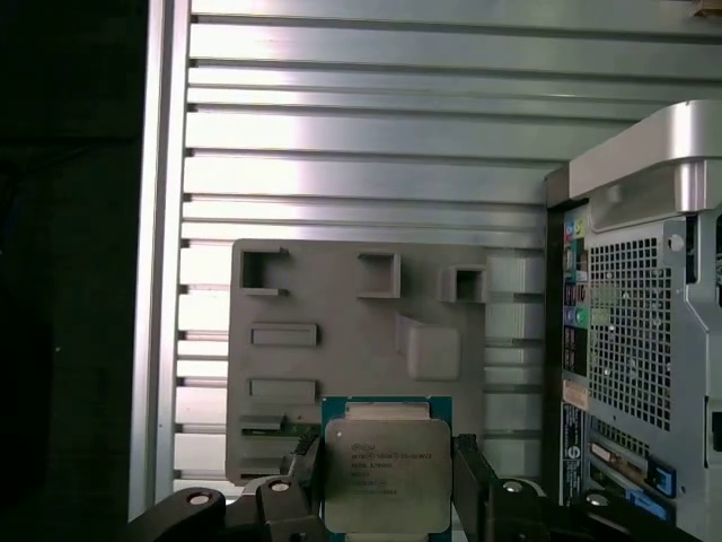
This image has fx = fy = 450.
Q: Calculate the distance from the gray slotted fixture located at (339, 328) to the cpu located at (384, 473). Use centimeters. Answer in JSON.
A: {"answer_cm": 23.4}
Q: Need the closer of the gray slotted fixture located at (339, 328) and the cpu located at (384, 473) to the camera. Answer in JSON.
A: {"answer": "cpu"}
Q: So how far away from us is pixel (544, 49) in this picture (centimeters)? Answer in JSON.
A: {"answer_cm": 39.6}
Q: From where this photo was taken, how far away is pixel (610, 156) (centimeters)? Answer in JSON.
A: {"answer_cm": 28.4}
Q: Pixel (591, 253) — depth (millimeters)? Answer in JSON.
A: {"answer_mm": 333}
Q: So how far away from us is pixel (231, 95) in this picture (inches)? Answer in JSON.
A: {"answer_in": 15.4}
